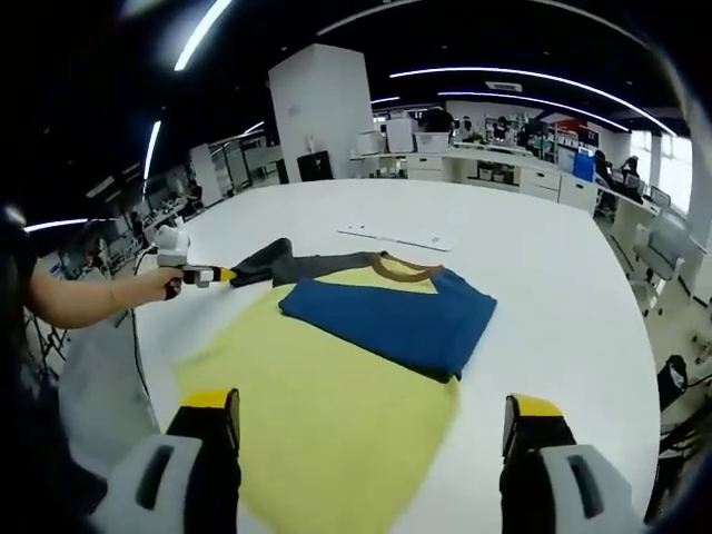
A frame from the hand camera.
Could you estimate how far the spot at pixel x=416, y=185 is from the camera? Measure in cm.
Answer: around 88.3 cm
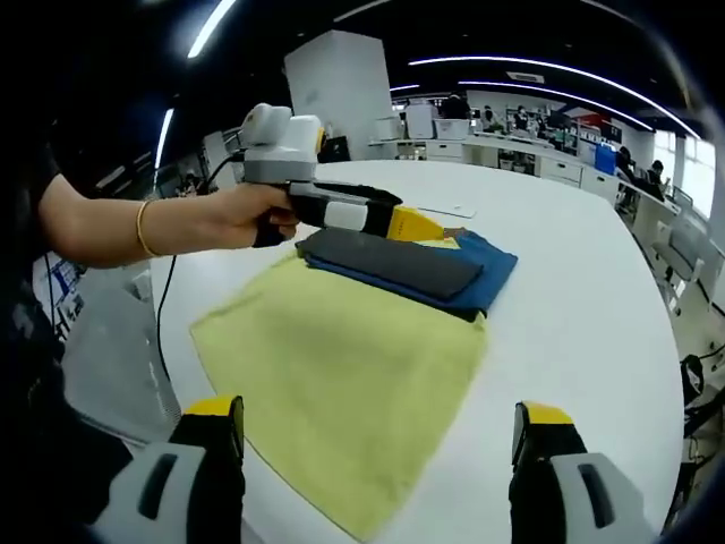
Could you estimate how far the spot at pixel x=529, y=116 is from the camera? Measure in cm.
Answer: around 329.3 cm
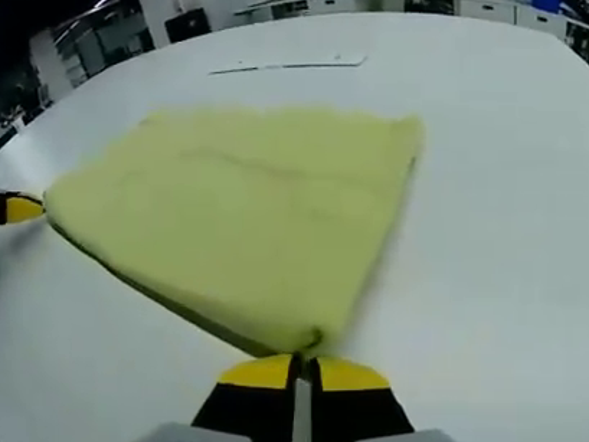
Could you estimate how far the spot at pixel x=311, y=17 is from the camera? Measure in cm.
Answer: around 77.7 cm
